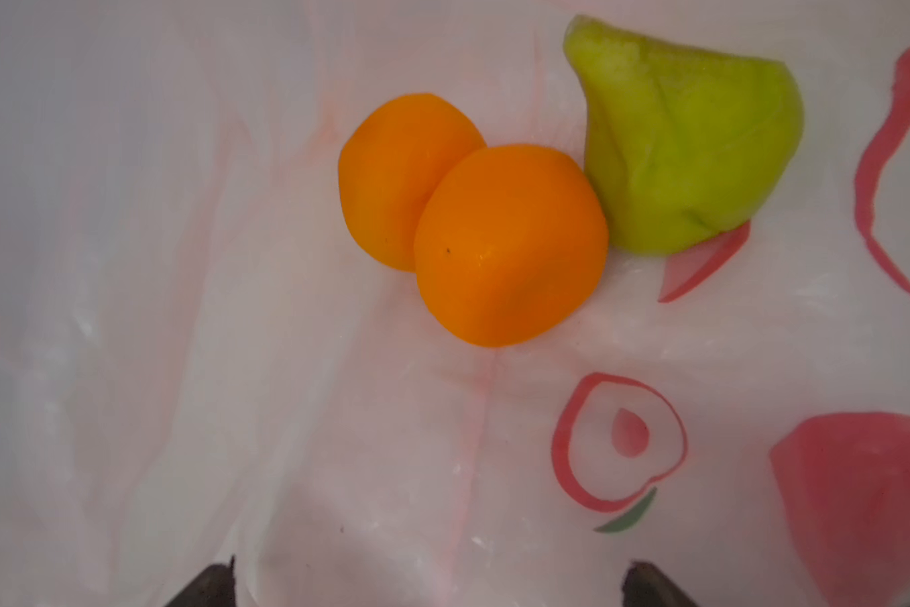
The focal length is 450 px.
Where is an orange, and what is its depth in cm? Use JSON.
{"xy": [510, 240], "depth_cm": 15.7}
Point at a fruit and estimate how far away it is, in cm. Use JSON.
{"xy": [693, 131], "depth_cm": 14.7}
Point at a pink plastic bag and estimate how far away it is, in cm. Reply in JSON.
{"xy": [814, 346], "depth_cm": 15.4}
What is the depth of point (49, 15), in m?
0.44
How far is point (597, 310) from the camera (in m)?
0.19
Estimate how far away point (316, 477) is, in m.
0.23
